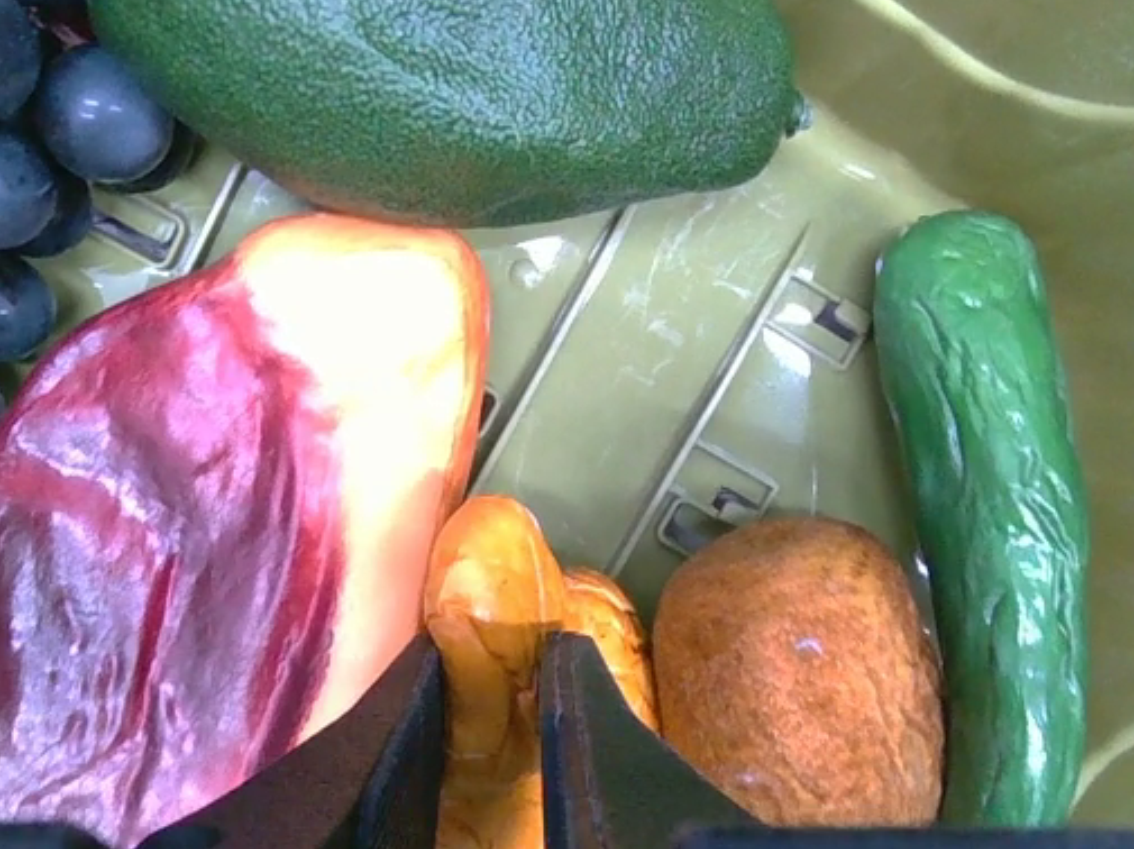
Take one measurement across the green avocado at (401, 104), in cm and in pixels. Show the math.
True size ≈ 9.1 cm
Opposite edges: (162, 104), (802, 104)
Apparent size = 802 - 162 = 640 px
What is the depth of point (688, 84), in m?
0.131
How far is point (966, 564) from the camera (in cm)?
16.2
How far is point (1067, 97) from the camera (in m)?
0.138
